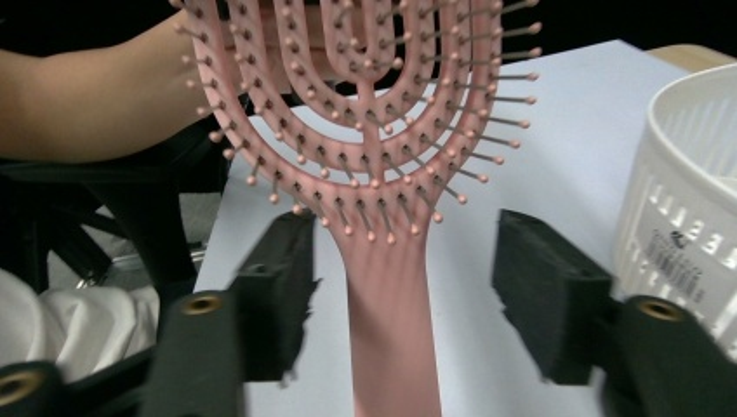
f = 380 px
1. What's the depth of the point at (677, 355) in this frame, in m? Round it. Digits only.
0.05
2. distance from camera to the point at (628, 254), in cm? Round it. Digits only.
20
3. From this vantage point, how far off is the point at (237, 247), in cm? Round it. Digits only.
31
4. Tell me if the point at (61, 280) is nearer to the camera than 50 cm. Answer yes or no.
no
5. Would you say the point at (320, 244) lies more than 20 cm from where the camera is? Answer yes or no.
yes
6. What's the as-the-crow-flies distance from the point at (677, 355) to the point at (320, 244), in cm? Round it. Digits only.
25
